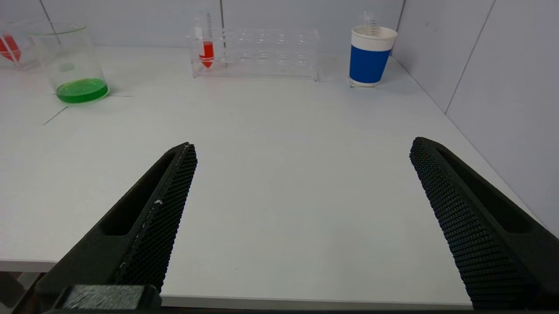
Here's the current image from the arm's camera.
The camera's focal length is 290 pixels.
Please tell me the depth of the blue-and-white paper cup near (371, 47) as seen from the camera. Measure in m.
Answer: approximately 0.468 m
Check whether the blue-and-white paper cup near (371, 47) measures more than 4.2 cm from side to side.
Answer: yes
